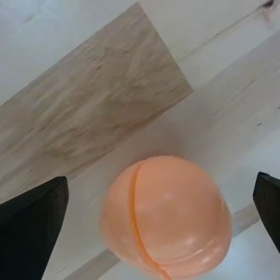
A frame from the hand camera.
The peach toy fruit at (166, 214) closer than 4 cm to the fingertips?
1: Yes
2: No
1
